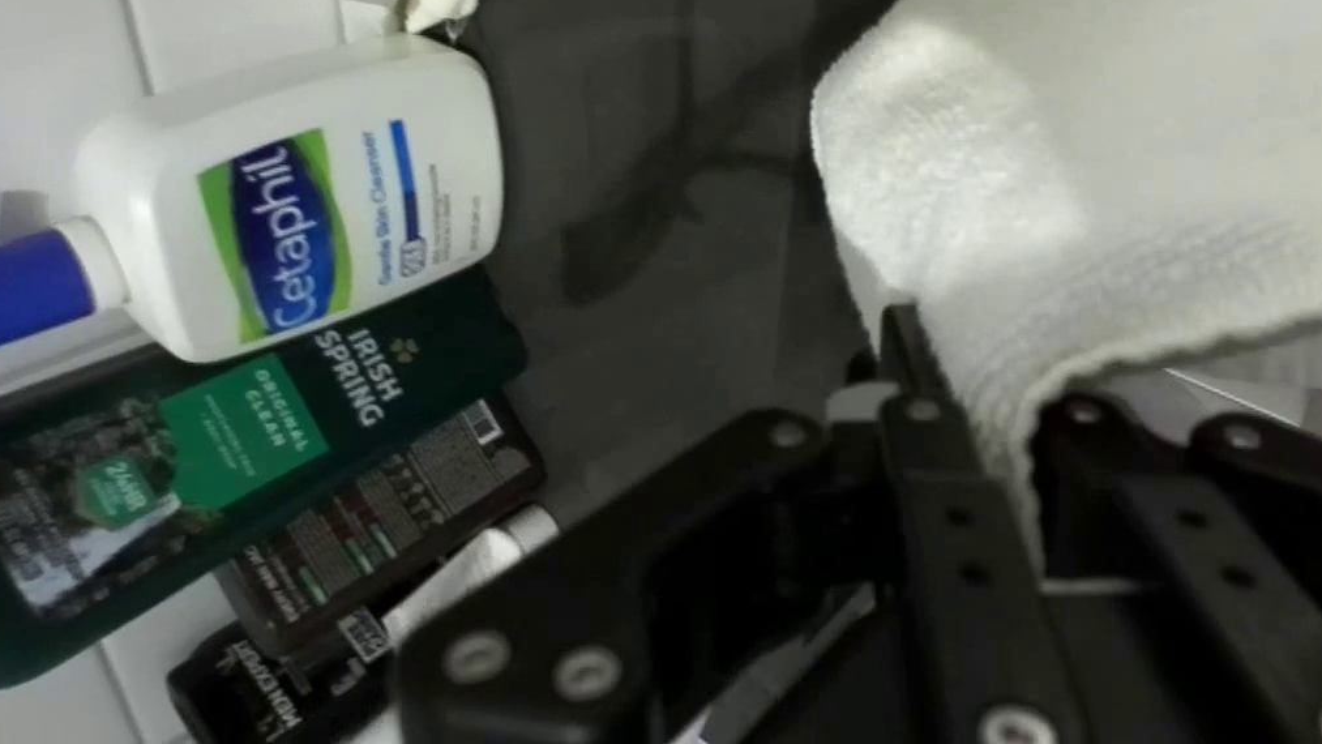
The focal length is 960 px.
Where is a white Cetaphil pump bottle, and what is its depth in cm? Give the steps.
Pixel: (287, 187)
Opposite edges: (181, 90), (254, 346)
Span in the image = √((254 − 181)² + (346 − 90)²) = 266 px
True span ≈ 9.3 cm
Depth = focal length × true span / span in the image = 960 × 9.3 / 266 = 33.6 cm
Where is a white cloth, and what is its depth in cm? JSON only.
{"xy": [1227, 93], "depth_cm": 13.7}
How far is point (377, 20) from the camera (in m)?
0.382
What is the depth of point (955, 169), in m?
0.159
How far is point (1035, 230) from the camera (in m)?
0.150
